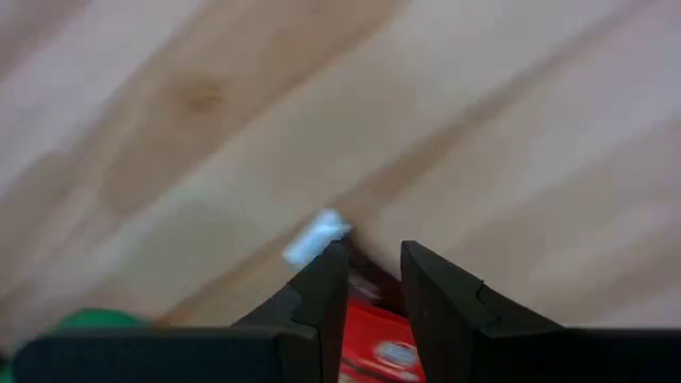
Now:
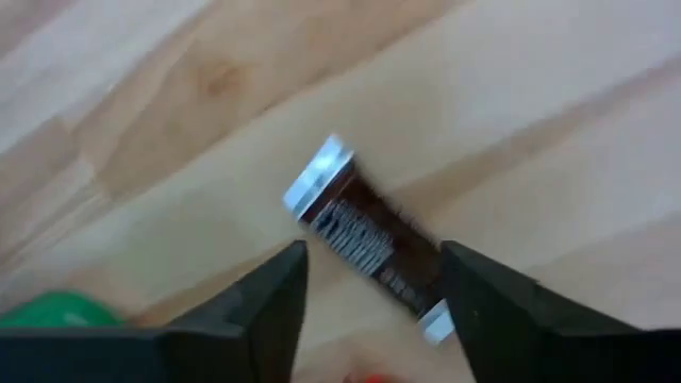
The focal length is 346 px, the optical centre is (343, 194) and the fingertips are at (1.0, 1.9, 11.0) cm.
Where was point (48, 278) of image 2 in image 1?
[68, 299]
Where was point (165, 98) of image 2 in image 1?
[151, 119]
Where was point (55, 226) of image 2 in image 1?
[65, 252]
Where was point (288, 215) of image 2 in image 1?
[282, 209]
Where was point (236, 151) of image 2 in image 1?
[227, 160]
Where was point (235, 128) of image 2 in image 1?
[223, 139]
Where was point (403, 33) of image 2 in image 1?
[361, 34]
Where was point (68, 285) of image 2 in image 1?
[87, 303]
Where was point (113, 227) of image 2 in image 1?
[122, 244]
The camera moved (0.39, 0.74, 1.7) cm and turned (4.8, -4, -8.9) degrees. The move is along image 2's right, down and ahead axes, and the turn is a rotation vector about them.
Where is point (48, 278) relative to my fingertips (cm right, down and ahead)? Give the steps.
Same point in image 1: (68, 299)
Lens distortion: small
Without the rotation = (68, 299) rotated by (-4.8, 4, 8.9) degrees = (85, 284)
Disparity in x = 85 - 48 = 37 px
Pixels from centre = 85 - 343 = -258 px
Depth = (focal length * move right - pixels from centre * move ahead) / disparity = (346 * 0.39 - (-258) * 1.7) / 37 = (134.94 - (-438.6)) / 37 = 573.54 / 37 = 15.5 cm
Right of the camera: about -13.4 cm
Down from the camera: about 3.8 cm
From the fingertips = (right, down, depth) - fingertips = (-13.4, 3.8, 15.5) - (1.0, 1.9, 11.0) = (-14.4, 1.9, 4.5) cm
Would the fingertips close on that exact spot? no
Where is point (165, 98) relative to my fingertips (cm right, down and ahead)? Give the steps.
Same point in image 1: (151, 119)
Lens distortion: small
Without the rotation = (151, 119) rotated by (-4.8, 4, 8.9) degrees = (195, 125)
Disparity in x = 195 - 165 = 30 px
Pixels from centre = 195 - 343 = -148 px
Depth = (focal length * move right - pixels from centre * move ahead) / disparity = (346 * 0.39 - (-148) * 1.7) / 30 = (134.94 - (-251.6)) / 30 = 386.54 / 30 = 12.9 cm
Right of the camera = (x - centre x) * depth / focal length = (165 - 343) * 12.9 / 346 = -6.6 cm
Down from the camera = (y - centre y) * depth / focal length = (98 - 194) * 12.9 / 346 = -3.6 cm
From the fingertips = (right, down, depth) - fingertips = (-6.6, -3.6, 12.9) - (1.0, 1.9, 11.0) = (-7.6, -5.5, 1.9) cm
Would the fingertips close on that exact spot? no
